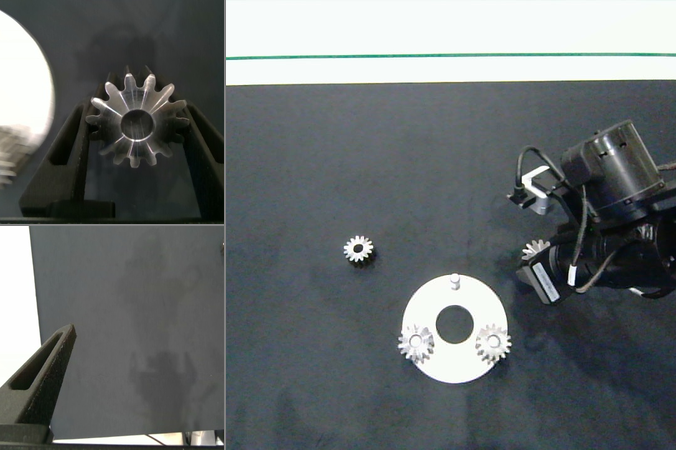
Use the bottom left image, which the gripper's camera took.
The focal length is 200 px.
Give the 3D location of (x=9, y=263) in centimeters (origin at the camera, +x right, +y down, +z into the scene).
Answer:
(-24.0, -17.5, 50.5)

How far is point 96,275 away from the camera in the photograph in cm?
44.7

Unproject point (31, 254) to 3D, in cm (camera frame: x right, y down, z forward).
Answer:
(-18.4, -19.2, 49.0)

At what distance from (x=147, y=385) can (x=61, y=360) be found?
33.5 centimetres

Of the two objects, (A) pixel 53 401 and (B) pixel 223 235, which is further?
(B) pixel 223 235

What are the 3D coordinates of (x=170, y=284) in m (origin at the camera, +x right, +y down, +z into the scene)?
(0.121, -0.111, 0.407)

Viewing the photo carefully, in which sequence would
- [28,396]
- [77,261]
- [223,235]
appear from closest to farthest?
[28,396] < [223,235] < [77,261]

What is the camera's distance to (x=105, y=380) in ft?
1.44

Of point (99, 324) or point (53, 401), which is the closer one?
point (53, 401)

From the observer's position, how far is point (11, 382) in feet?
0.27

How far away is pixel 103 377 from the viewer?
439 mm

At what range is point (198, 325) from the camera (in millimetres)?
391

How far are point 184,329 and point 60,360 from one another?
342mm

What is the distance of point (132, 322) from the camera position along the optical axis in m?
0.43

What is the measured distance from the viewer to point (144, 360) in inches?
16.44

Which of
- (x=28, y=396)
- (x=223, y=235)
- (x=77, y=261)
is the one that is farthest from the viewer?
(x=77, y=261)

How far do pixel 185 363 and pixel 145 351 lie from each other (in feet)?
0.28

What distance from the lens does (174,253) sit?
40.7 centimetres

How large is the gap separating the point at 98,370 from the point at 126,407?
0.10 metres

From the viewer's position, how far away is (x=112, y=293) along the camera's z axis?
1.435 ft

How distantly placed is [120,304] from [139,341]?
8.8cm

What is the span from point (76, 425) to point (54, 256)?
1.243 ft
